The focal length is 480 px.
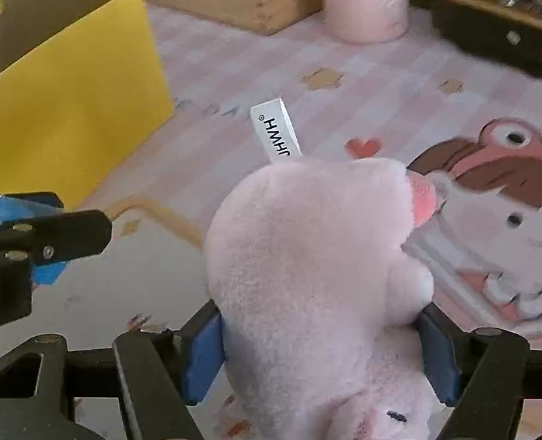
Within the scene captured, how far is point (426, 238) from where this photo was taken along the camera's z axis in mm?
273

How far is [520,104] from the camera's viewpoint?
0.35 meters

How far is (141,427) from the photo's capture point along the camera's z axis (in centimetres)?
6.4

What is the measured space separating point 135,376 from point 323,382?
4.9cm

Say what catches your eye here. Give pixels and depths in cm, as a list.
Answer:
- pink plush toy (317, 274): 11.7 cm

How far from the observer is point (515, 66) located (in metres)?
0.38

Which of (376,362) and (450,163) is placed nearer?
(376,362)

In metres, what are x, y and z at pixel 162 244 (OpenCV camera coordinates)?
(-0.068, 0.015, 0.303)

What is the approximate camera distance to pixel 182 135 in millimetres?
380

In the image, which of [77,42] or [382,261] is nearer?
[382,261]

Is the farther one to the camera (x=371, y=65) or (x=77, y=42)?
(x=371, y=65)

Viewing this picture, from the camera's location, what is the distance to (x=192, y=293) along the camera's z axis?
273 mm

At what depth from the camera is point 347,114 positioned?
36.6cm

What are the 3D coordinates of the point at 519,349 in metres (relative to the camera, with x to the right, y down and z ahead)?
(0.046, 0.025, 0.082)

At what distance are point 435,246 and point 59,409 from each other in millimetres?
239

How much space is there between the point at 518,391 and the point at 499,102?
33.8 centimetres

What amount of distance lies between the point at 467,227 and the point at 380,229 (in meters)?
0.17

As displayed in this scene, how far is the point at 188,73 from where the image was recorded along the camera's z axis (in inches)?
17.64
